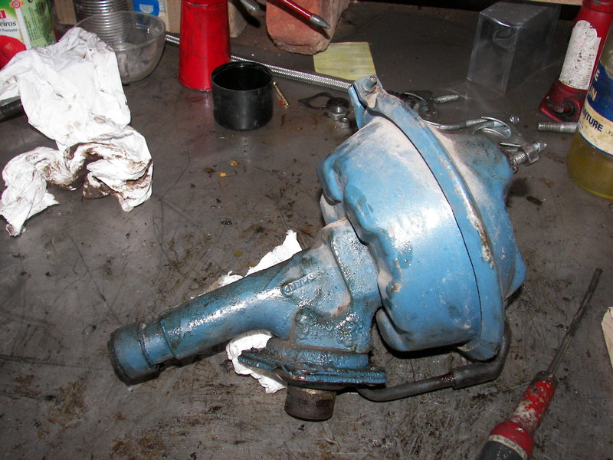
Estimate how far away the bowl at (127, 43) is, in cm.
80.3
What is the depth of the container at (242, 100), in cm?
72.8
